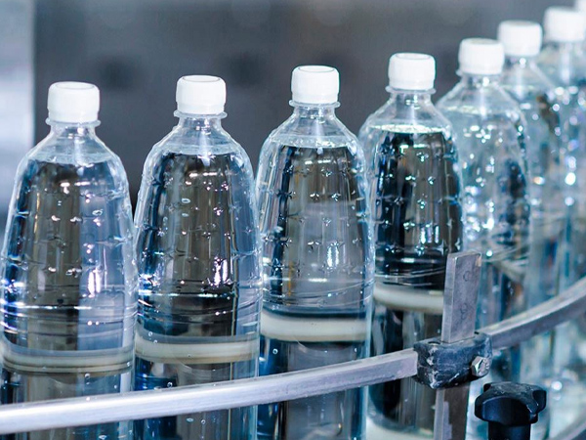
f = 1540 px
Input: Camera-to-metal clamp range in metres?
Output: 0.912 meters, roughly.
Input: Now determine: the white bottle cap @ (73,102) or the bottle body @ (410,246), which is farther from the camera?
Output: The bottle body, I'd say.
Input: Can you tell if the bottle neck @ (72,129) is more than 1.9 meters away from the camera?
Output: No.
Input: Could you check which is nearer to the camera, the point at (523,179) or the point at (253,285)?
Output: The point at (253,285) is closer.
